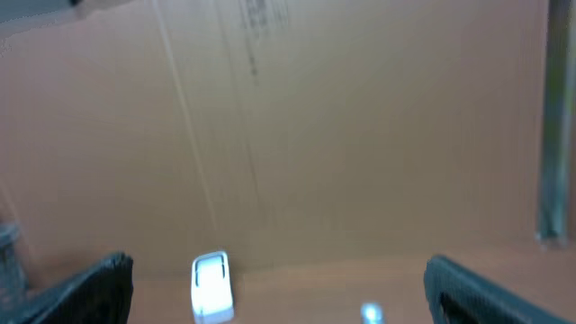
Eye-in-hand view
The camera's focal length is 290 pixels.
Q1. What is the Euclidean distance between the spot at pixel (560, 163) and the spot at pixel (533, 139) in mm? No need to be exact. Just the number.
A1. 80

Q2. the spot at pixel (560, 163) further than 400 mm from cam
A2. Yep.

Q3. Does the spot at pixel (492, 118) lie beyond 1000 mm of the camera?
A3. Nope.

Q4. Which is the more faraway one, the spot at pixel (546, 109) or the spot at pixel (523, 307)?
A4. spot at pixel (546, 109)

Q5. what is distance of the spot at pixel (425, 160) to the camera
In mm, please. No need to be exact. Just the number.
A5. 677

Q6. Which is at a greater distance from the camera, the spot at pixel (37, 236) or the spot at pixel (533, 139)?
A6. spot at pixel (37, 236)

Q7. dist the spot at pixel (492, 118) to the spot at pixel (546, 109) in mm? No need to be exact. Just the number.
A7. 106

